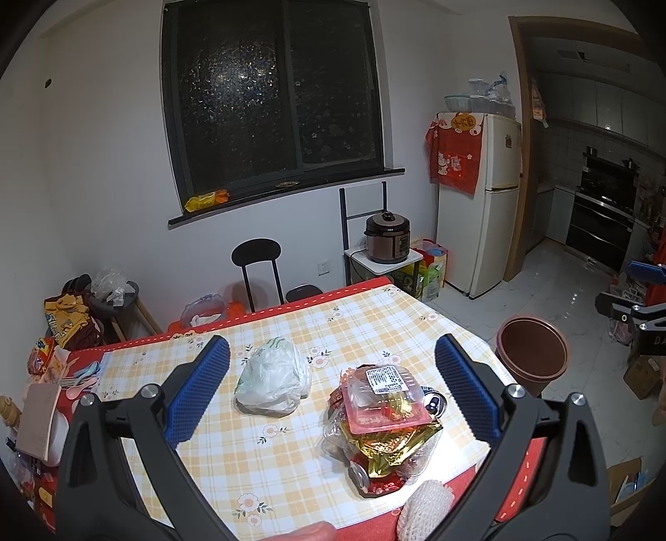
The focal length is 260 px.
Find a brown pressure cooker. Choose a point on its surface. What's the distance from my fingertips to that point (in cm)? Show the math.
Where the fingertips would meet: at (332, 334), depth ≈ 13.1 cm
Brown pressure cooker: at (387, 229), depth ≈ 144.7 cm
Ahead = object depth - fingertip depth = 144.7 - 13.1 = 131.6 cm
Right of the fingertips ≈ 31.2 cm
Down from the fingertips ≈ -24.8 cm
Straight-line distance = √(ahead² + right² + down²) = √(131.6² + 31.2² + (-24.8)²) = 137.5 cm
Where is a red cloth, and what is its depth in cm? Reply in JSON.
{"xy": [454, 134], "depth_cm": 146.8}
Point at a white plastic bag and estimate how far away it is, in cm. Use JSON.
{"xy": [274, 382], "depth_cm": 45.7}
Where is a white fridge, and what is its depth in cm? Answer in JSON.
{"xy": [475, 228], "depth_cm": 160.1}
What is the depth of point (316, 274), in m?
1.79
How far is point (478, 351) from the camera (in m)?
0.50
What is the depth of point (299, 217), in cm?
155.4
